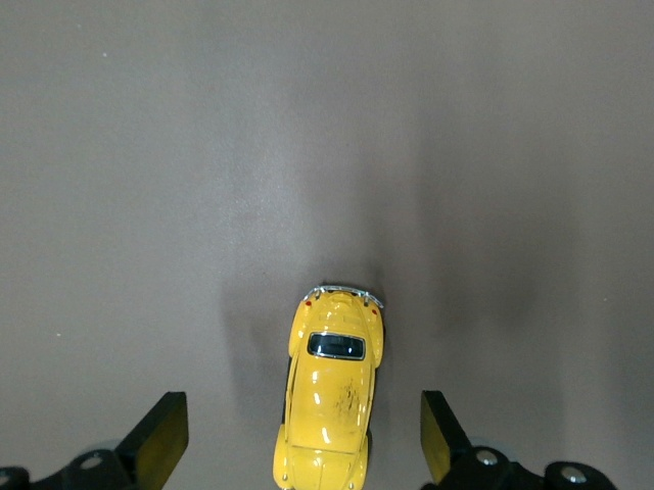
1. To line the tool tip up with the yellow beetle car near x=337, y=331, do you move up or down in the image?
up
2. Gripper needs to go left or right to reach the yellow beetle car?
right
